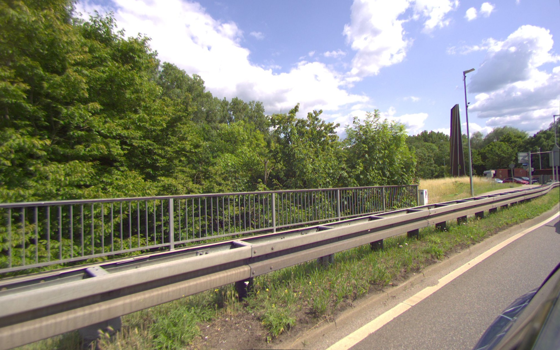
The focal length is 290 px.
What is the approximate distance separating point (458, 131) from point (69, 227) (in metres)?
50.0

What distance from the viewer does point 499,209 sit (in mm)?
8784

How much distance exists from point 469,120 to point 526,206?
37.0ft

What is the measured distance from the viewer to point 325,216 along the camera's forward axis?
9189mm

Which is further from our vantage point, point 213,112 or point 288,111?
point 213,112

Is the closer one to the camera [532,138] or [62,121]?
[62,121]

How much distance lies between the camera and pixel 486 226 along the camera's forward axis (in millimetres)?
6972

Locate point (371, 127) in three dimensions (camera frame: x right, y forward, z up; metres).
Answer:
(3.51, 10.66, 1.55)

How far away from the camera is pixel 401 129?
10676mm

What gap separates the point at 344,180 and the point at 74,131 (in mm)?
7951

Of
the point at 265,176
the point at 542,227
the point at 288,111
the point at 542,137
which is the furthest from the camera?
the point at 542,137

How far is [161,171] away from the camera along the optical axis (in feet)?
34.4

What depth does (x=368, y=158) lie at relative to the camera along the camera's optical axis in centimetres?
1017

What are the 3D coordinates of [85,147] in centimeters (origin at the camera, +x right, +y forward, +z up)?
(-439, 666, 54)

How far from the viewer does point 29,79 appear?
5585mm

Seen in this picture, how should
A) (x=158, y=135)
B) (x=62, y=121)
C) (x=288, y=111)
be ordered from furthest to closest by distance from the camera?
(x=288, y=111)
(x=158, y=135)
(x=62, y=121)

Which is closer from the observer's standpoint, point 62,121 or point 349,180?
point 62,121

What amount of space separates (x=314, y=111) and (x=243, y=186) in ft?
18.1

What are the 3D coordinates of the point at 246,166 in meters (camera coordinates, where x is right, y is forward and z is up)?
(-1.50, 14.67, 0.22)

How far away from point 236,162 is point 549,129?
93747 millimetres

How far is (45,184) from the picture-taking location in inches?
229

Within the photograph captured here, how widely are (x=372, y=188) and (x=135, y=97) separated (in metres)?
8.62

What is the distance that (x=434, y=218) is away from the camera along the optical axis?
5456 millimetres
